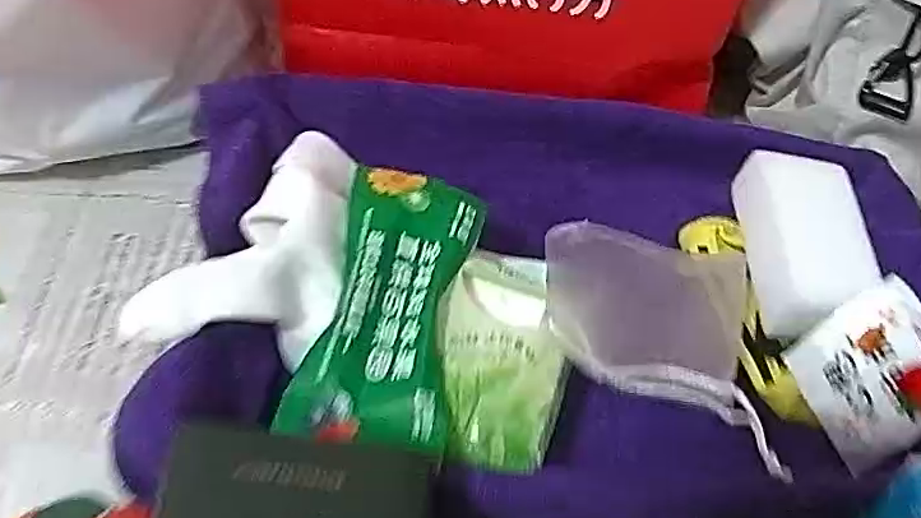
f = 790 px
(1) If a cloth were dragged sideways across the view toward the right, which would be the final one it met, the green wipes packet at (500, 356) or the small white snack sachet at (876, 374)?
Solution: the small white snack sachet
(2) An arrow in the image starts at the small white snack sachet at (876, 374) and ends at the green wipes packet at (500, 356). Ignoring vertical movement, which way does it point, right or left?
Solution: left
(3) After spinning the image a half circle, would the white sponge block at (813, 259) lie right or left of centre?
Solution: left
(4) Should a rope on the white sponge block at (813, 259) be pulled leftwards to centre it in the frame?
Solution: yes
